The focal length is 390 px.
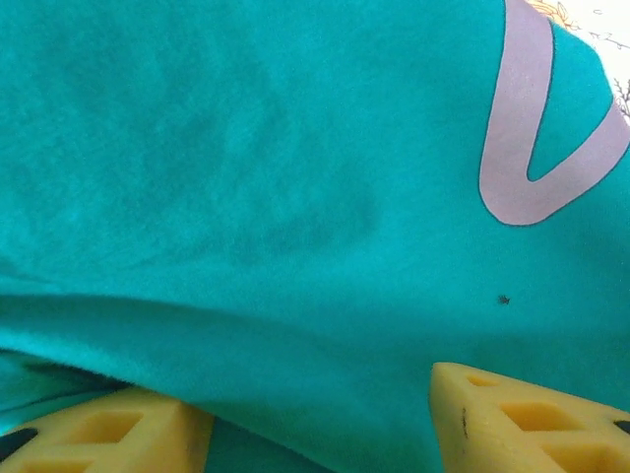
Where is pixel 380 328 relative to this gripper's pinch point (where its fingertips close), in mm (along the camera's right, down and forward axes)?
(15, -12, 4)

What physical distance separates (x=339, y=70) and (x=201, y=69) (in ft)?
0.10

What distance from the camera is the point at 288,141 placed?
0.295ft

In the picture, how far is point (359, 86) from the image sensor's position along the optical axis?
0.09 m

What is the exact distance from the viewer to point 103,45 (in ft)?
0.25

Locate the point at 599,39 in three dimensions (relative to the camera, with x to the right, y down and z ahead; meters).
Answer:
(0.125, -0.087, 0.169)

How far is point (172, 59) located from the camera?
8.1 centimetres

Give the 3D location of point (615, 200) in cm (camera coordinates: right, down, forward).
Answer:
(8.9, -1.1, 11.3)

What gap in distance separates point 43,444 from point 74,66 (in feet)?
0.22

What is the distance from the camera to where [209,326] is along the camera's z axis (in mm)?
81

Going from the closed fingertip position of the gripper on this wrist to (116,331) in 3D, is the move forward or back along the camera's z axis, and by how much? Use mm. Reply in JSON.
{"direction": "back", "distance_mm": 20}

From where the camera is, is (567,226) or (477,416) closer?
(477,416)

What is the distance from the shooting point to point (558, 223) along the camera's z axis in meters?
0.11

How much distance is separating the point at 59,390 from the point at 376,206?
3.08 inches

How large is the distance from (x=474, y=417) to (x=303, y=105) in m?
0.07

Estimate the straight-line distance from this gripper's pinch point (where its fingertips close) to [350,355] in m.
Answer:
0.01

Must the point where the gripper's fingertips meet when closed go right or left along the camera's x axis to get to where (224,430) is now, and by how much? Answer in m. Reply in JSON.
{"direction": "left", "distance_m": 0.022}

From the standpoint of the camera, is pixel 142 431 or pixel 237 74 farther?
pixel 237 74

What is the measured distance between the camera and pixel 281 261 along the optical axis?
3.52 inches

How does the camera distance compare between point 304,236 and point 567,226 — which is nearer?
point 304,236

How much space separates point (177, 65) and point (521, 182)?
9.5cm

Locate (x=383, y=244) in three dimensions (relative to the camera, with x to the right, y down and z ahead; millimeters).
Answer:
(17, 2, 98)

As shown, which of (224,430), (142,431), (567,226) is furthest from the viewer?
(567,226)

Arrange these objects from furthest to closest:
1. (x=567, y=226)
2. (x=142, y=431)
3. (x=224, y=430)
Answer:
(x=567, y=226)
(x=224, y=430)
(x=142, y=431)

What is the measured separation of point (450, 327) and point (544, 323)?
0.03 meters

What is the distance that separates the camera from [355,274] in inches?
3.76

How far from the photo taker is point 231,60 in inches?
3.34
